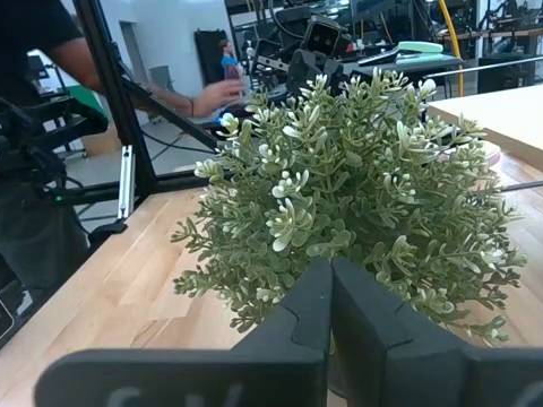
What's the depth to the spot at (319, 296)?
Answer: 7.6 cm
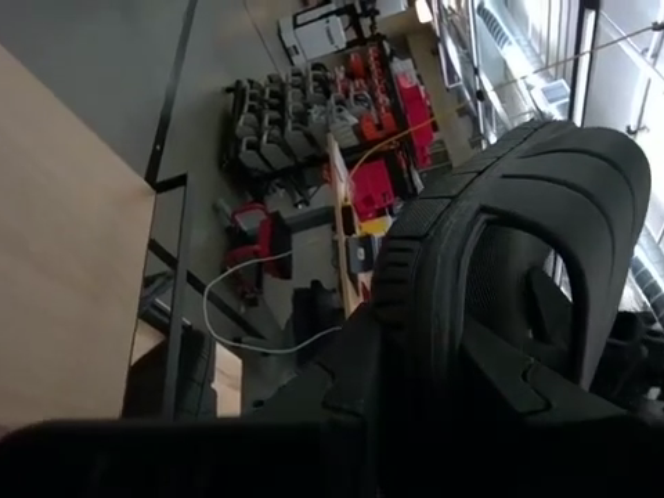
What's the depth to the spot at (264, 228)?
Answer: 258.3 cm
